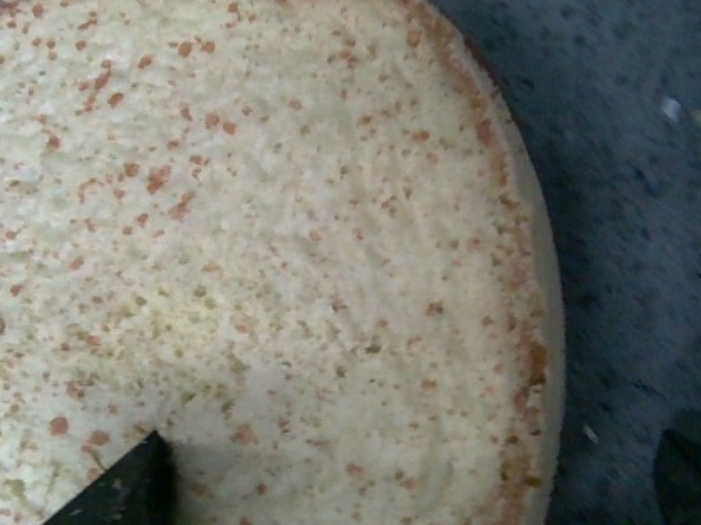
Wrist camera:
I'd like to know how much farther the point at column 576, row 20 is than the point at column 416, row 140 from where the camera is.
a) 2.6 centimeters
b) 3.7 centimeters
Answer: a
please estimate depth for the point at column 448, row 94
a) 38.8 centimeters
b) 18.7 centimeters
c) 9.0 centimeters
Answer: c
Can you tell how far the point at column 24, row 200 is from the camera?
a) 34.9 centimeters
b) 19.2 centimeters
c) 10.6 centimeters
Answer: c
